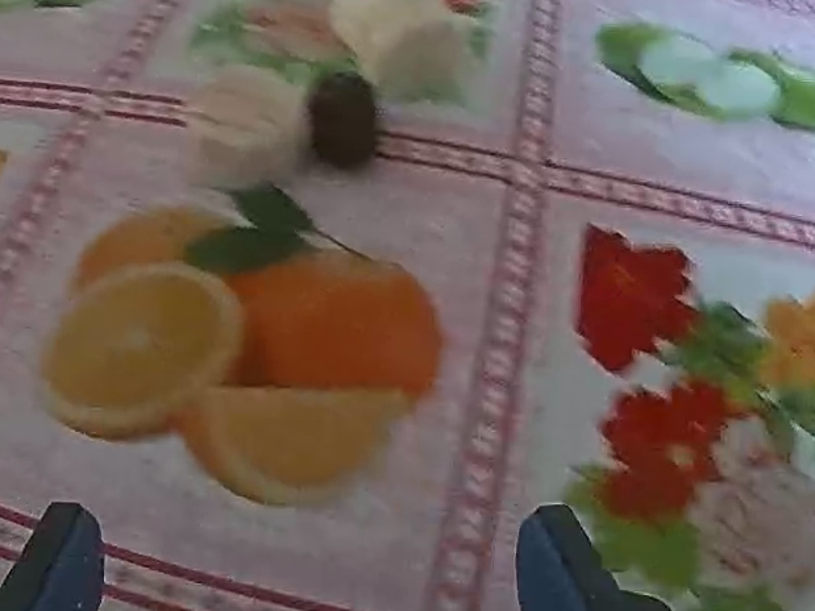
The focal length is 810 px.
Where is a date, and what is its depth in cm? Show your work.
Location: (344, 117)
Edge pixels: (342, 69), (345, 171)
Apparent span = √((345 − 342)² + (171 − 69)²) = 102 px
Actual span ≈ 2.6 cm
Distance = focal length × actual span / apparent span = 810 × 2.6 / 102 = 20.6 cm
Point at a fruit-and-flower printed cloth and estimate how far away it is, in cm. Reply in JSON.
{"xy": [730, 354], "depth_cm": 16.7}
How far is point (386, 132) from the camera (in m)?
0.210
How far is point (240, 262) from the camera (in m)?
0.188
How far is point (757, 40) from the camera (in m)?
0.233
